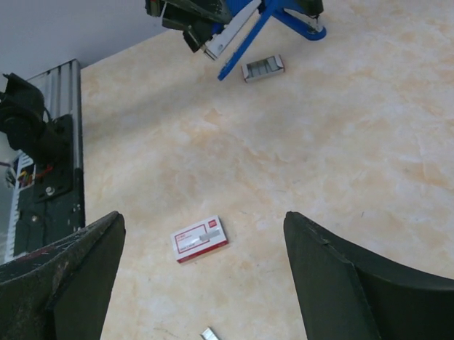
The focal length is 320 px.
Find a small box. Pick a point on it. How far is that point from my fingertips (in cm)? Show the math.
Where the fingertips would meet: pixel (205, 220), depth ≈ 14.9 cm
Small box: pixel (201, 237), depth ≈ 39.9 cm
Forward = object depth - fingertip depth = 39.9 - 14.9 = 25.0 cm
Right of the fingertips ≈ -1.2 cm
Down from the fingertips ≈ 5.7 cm
Distance = √(forward² + right² + down²) = √(25.0² + (-1.2)² + 5.7²) = 25.7 cm
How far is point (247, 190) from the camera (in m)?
0.43
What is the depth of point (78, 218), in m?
0.49
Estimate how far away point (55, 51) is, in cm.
74.3
